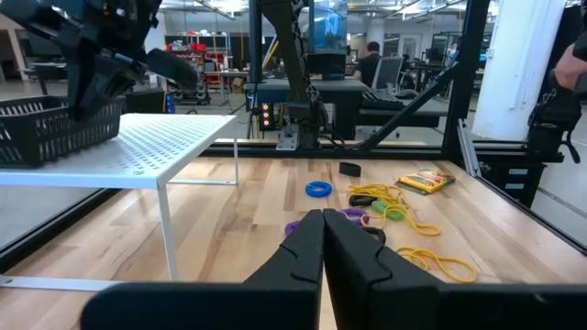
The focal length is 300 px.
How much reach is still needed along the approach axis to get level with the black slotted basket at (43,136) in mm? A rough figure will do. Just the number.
176

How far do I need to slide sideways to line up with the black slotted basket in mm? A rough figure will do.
left by 251

